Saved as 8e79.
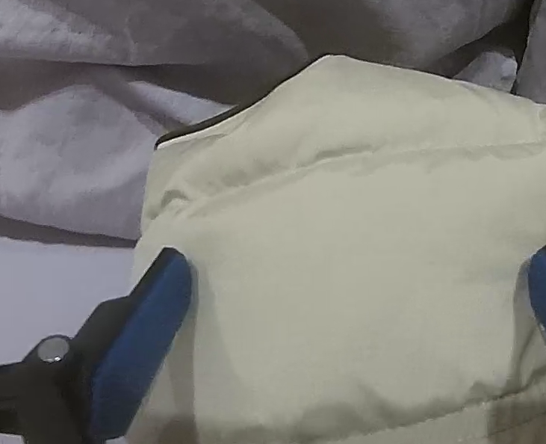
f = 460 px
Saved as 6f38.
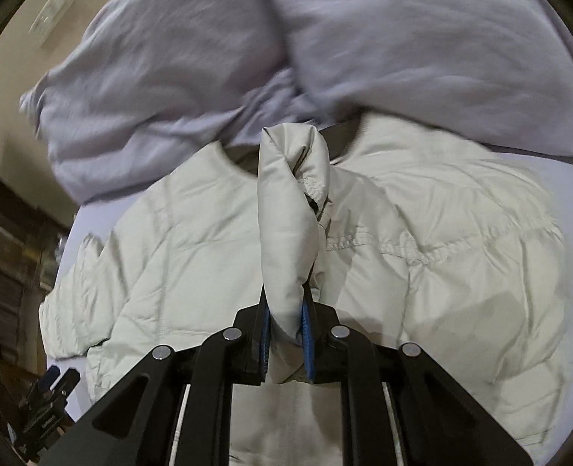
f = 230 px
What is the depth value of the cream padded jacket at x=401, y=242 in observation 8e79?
118 mm
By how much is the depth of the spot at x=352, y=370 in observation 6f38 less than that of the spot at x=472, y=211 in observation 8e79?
58 mm
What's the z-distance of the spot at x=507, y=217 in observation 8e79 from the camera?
115 mm
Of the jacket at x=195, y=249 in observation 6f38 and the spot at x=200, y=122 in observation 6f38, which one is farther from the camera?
The spot at x=200, y=122 in observation 6f38
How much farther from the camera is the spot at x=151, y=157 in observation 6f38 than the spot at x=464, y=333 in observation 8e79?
212 mm
